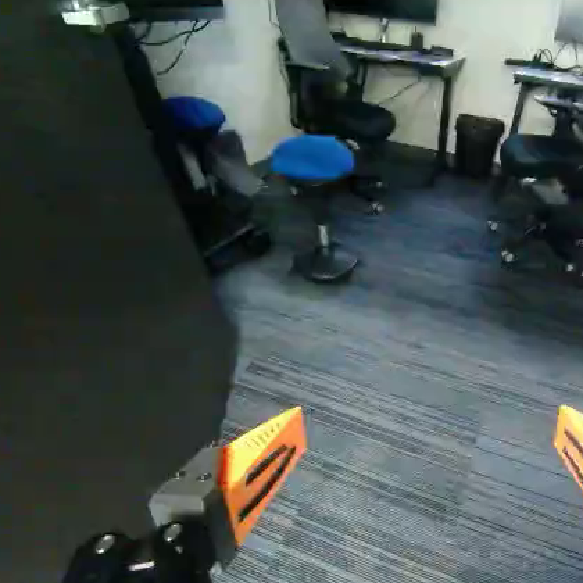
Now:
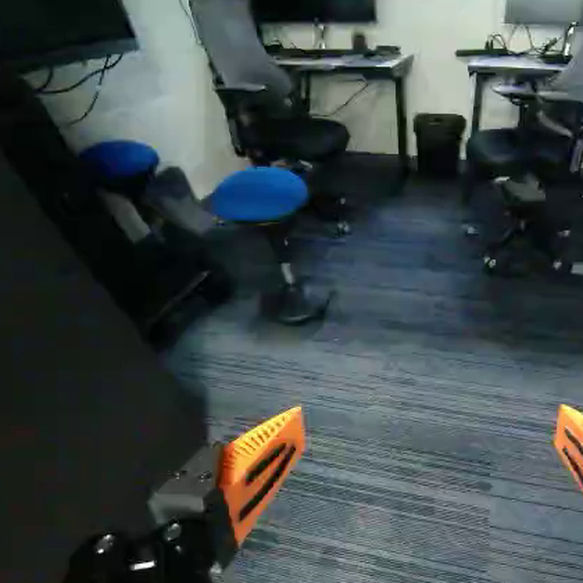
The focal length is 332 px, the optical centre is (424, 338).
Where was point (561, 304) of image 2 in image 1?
[567, 302]
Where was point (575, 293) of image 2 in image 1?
[582, 295]
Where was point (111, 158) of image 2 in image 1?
[187, 110]
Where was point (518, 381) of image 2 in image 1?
[515, 359]
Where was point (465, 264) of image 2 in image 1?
[484, 255]
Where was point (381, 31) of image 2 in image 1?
[438, 32]
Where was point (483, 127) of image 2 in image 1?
[520, 132]
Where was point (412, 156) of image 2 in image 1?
[450, 152]
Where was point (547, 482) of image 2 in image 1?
[527, 445]
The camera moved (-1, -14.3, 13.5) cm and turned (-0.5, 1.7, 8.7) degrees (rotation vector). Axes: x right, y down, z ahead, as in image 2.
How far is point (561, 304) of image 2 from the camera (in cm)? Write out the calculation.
Match in image 1: (567, 302)
Lens distortion: small
With the camera's turn undone = (567, 302) rotated by (0.5, -1.7, -8.7) degrees = (548, 279)
Shift in y = 279 - 304 = -25 px
Pixels from centre = 279 - 338 = -59 px
Depth = (focal length * move down - pixels from centre * move ahead) / shift = (332 * (-14.3) - (-59) * 13.5) / (-25) = (-4747.6 - (-796.5)) / (-25) = -3951.1 / (-25) = 158.0 cm
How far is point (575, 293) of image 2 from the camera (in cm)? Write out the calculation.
Match in image 1: (582, 295)
Lens distortion: small
With the camera's turn undone = (582, 295) rotated by (0.5, -1.7, -8.7) degrees = (562, 270)
Shift in y = 270 - 293 = -23 px
Pixels from centre = 270 - 338 = -68 px
Depth = (focal length * move down - pixels from centre * move ahead) / shift = (332 * (-14.3) - (-68) * 13.5) / (-23) = (-4747.6 - (-918)) / (-23) = -3829.6 / (-23) = 166.5 cm
